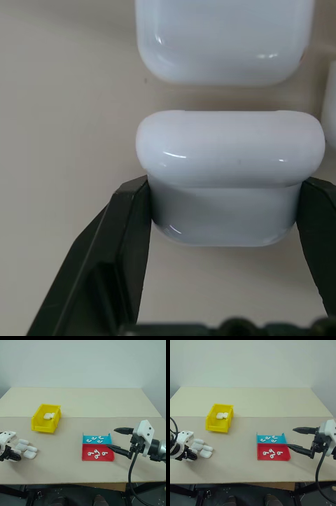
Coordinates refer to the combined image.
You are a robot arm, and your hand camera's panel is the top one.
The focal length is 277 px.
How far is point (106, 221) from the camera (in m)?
0.069
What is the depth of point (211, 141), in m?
0.073
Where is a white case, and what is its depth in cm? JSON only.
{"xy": [229, 167], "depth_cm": 7.4}
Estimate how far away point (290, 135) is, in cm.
7.3
